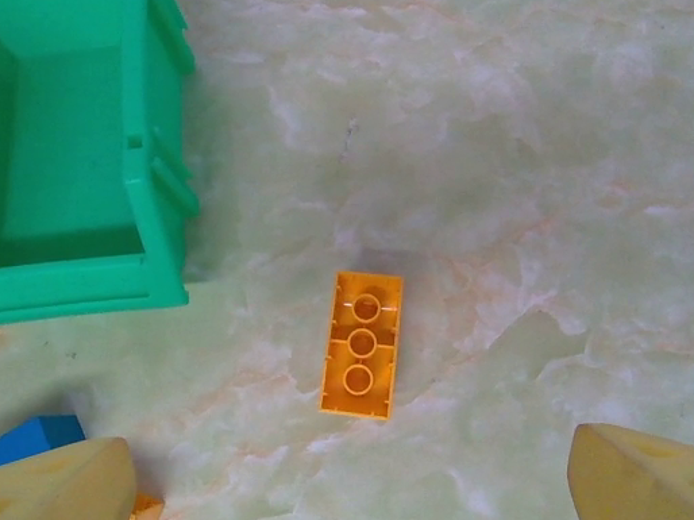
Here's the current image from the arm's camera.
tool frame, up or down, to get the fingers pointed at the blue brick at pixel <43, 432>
down
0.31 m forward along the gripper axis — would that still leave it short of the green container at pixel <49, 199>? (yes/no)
no
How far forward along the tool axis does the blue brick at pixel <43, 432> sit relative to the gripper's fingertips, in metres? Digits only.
0.103
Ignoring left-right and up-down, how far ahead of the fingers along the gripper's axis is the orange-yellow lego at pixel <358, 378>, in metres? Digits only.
0.121
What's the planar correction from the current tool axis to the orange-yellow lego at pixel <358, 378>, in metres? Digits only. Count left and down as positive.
(-0.006, 0.079)
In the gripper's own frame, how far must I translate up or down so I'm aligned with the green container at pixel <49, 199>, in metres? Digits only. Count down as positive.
0.023
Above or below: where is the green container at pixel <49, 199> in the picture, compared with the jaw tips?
above
